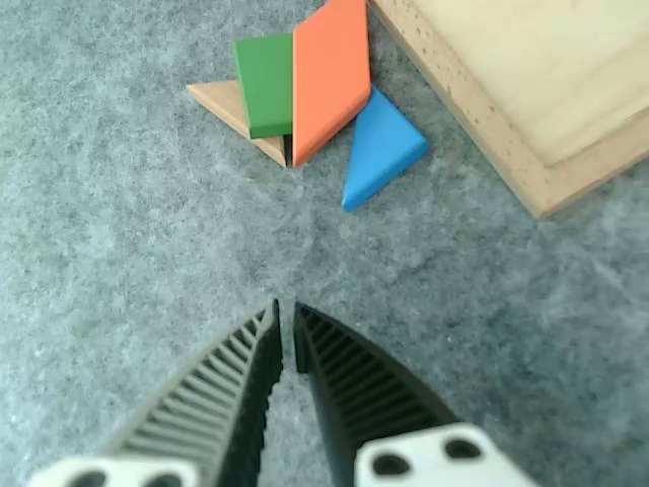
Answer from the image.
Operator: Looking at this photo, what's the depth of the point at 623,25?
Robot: Maybe 13.7 cm.
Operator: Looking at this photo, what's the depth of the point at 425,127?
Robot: Maybe 14.6 cm.
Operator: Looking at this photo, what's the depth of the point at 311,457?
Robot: Maybe 13.5 cm.
